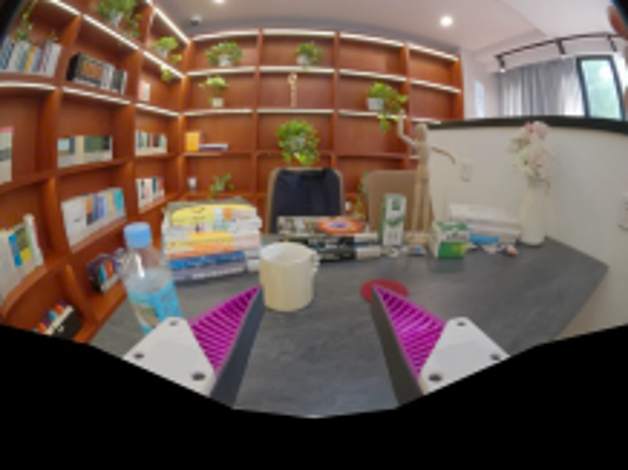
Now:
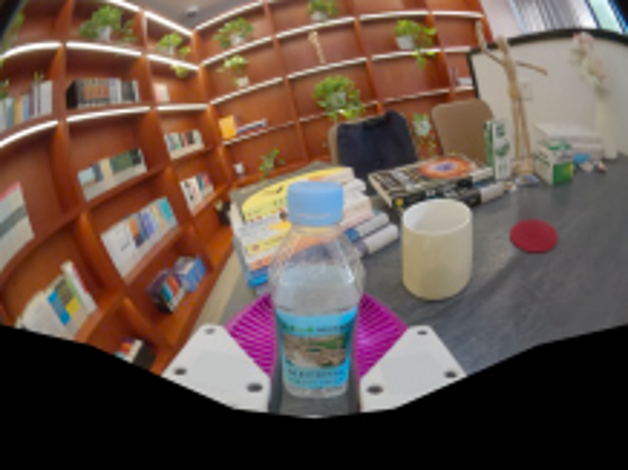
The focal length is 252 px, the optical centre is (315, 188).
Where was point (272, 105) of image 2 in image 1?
[237, 132]
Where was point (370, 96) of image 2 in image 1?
[327, 147]
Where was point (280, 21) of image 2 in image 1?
[268, 55]
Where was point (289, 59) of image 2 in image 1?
[265, 93]
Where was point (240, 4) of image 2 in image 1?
[239, 28]
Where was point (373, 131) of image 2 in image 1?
[308, 181]
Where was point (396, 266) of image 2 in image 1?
[262, 284]
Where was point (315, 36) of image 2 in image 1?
[294, 78]
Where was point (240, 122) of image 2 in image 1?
[204, 139]
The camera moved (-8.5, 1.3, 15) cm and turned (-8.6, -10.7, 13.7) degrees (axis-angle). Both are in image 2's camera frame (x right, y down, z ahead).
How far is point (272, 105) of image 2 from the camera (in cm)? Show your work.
Same point in image 1: (237, 132)
Lens distortion: small
With the camera's turn undone = (237, 132) rotated by (8.6, 10.7, -13.7) degrees = (269, 109)
Disparity in y = 109 - 105 = 4 px, too small to triangulate
Depth by eye ≈ 243.2 cm
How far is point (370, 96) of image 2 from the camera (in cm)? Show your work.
Same point in image 1: (327, 147)
Lens distortion: too large to triangulate
Depth by eye ≈ 235.7 cm
